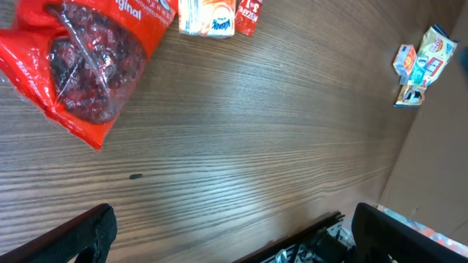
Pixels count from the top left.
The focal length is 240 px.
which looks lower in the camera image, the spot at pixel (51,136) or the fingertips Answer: In the camera image, the fingertips appear lower than the spot at pixel (51,136).
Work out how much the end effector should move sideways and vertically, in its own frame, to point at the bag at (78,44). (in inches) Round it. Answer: It's 4 inches left and 2 inches up.
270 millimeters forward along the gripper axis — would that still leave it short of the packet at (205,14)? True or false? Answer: false
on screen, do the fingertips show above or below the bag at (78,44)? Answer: The fingertips appear below the bag at (78,44) in the picture.
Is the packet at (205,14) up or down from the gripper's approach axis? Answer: Shift up.
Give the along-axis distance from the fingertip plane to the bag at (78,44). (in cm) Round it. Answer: Close to 8 centimeters.
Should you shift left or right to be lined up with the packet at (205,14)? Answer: Easy: left.
